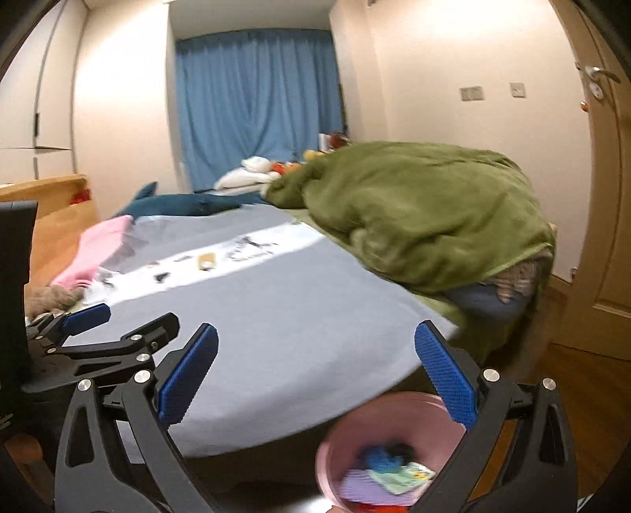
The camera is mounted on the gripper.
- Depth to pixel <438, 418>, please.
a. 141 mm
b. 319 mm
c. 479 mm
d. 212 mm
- b. 319 mm
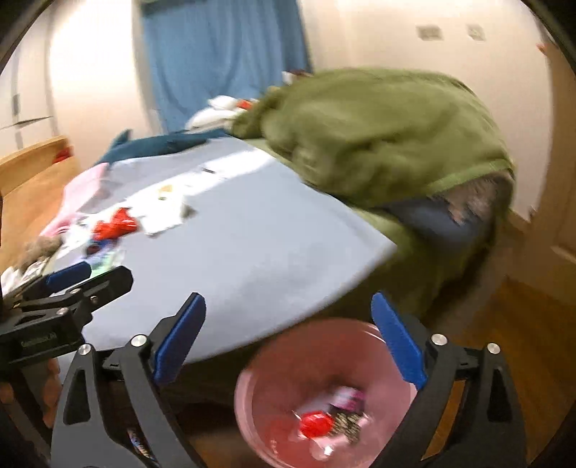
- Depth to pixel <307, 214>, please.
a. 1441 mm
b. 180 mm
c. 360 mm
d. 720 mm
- c. 360 mm
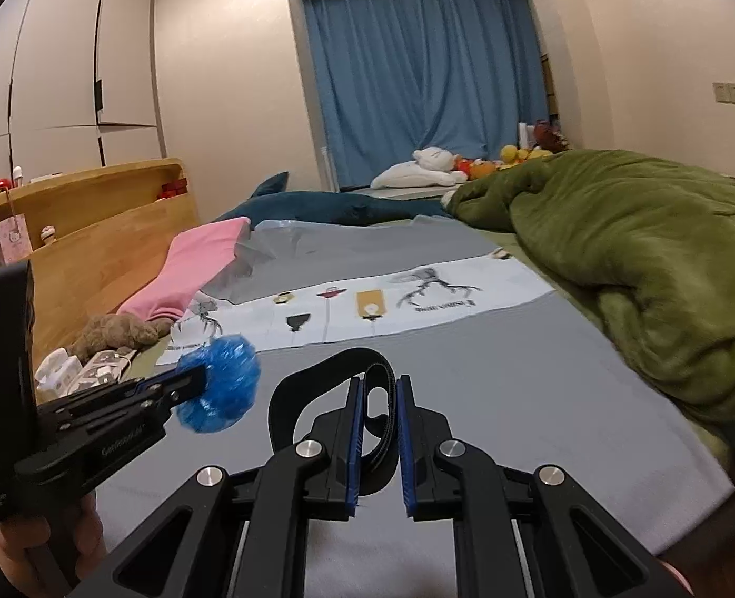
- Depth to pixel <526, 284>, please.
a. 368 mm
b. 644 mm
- b. 644 mm
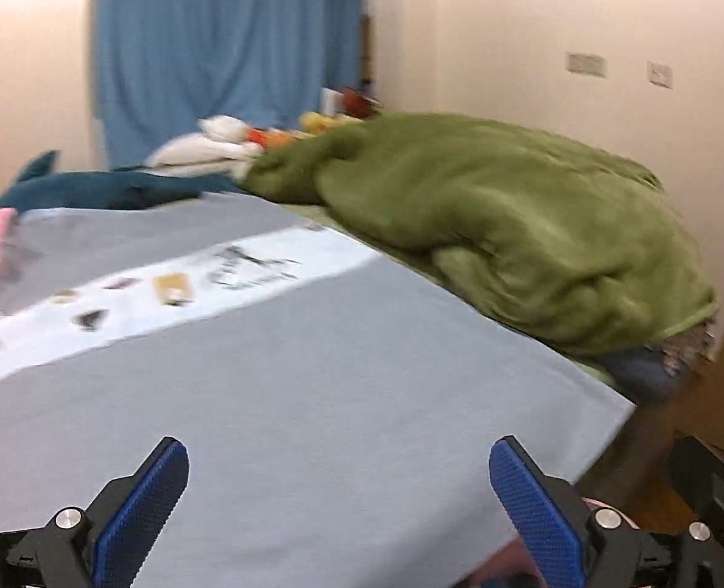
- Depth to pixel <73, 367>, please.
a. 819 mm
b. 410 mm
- b. 410 mm
